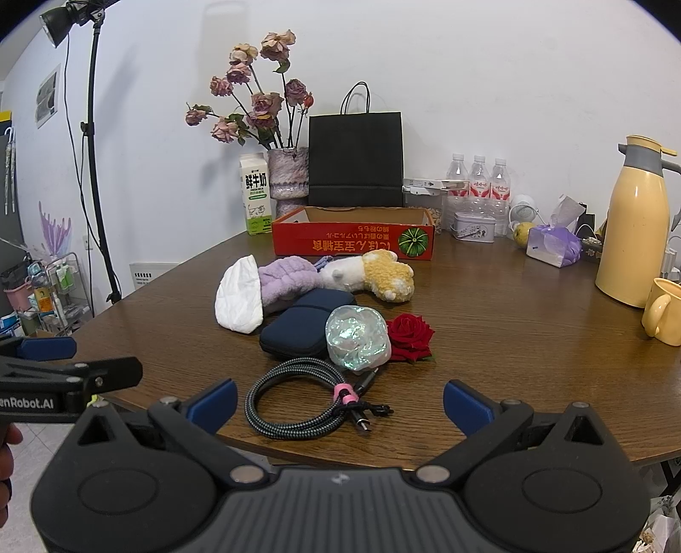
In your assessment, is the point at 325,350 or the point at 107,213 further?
the point at 107,213

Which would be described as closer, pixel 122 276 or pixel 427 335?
pixel 427 335

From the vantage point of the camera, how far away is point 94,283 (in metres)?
1.41

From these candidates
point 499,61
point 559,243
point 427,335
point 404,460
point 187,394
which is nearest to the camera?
point 404,460

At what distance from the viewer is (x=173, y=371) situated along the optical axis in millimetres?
300

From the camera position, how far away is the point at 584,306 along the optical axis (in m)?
0.40

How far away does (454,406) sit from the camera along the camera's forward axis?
4.72 inches

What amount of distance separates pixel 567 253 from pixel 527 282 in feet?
0.60

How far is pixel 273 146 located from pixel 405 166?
38.5cm

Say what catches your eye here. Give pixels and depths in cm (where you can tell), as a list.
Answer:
- light stand [92,161]: 65.9 cm
- coiled braided cable [298,398]

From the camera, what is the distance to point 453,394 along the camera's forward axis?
0.397ft

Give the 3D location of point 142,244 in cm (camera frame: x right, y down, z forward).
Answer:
(-88.4, -27.5, 119.3)

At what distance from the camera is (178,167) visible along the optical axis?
993mm

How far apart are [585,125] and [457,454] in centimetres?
103.8

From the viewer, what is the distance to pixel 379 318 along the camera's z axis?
269 millimetres

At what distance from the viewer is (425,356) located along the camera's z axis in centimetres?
30.4

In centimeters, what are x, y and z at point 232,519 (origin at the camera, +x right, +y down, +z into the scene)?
(-1.8, 3.5, 4.1)

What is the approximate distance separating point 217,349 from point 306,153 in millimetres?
645
